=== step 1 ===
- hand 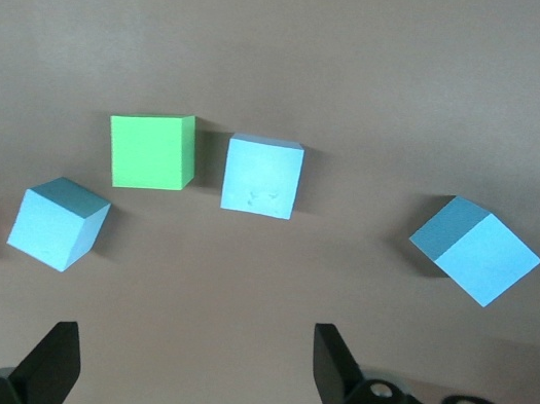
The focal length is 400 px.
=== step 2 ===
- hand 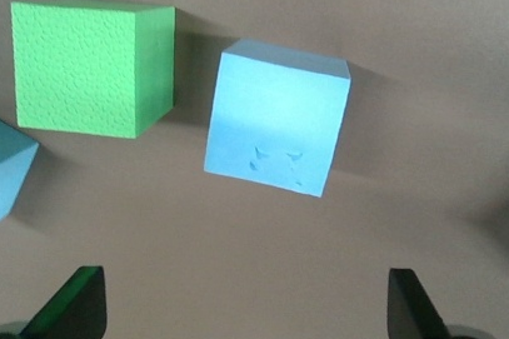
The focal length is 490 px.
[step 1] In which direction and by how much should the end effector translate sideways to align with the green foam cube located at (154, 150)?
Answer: left: 4.5 cm
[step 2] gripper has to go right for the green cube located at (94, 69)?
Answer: no
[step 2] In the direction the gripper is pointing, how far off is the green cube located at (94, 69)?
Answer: 6.9 cm
